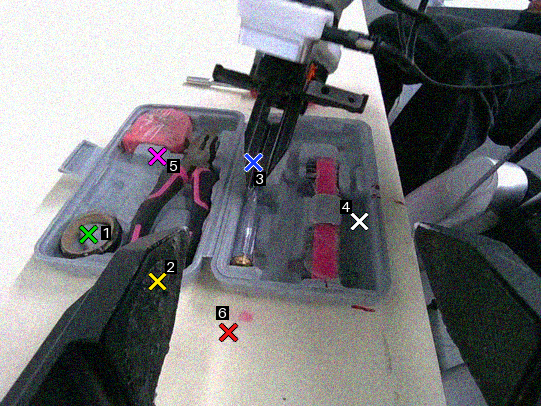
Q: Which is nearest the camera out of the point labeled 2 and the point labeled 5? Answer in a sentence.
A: Between the point labeled 2 and the point labeled 5, the one more in the foreground is the point labeled 2.
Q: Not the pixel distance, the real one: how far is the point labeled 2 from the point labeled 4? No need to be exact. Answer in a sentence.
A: The vector from the point labeled 2 to the point labeled 4 has a length of 203 mm.
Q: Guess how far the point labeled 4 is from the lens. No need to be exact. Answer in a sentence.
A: The range from the camera to the point labeled 4 is 257 mm.
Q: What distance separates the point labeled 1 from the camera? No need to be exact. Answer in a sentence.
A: In this image, the depth of the point labeled 1 is roughly 239 mm.
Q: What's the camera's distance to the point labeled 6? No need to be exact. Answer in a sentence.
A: The point labeled 6 has a depth from the camera of 219 mm.
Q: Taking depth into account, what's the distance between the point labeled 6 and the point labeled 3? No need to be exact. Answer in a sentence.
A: The distance from the point labeled 6 to the point labeled 3 is 122 mm.
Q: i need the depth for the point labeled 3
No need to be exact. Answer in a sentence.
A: The camera sees the point labeled 3 at a depth of 252 mm.
